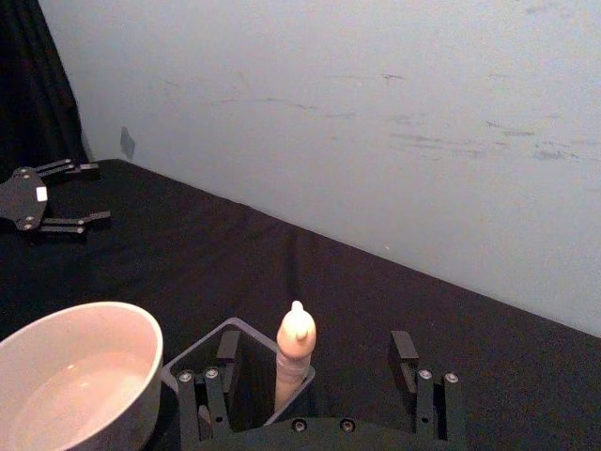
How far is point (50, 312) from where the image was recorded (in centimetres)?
40.6

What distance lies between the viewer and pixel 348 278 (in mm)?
439

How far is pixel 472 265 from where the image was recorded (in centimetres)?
40.7

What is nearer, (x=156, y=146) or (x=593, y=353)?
(x=593, y=353)

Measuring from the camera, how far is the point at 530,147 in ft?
1.068

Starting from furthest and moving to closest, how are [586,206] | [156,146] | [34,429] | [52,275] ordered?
[156,146] > [52,275] > [586,206] > [34,429]

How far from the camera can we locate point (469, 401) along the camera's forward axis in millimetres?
300

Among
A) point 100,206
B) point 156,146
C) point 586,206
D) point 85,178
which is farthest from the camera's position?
point 156,146

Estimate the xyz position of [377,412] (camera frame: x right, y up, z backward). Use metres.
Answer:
(0.064, -0.151, -0.299)

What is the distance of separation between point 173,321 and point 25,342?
130mm

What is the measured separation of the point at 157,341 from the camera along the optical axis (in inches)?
10.72

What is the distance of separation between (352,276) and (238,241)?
172mm

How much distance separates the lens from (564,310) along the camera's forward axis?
1.195 ft

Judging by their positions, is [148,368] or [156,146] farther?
[156,146]

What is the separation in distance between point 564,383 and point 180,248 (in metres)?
0.449

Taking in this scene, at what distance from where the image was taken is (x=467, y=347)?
34.6cm

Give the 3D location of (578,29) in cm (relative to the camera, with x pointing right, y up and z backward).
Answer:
(20.9, 14.7, -27.4)

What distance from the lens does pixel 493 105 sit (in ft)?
1.082

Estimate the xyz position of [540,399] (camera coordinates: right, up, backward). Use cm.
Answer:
(19.8, -14.2, -29.9)

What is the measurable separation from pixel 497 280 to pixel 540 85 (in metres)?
0.199

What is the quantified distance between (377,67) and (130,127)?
0.575 m

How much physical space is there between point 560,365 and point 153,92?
2.279ft

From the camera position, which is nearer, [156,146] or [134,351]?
[134,351]
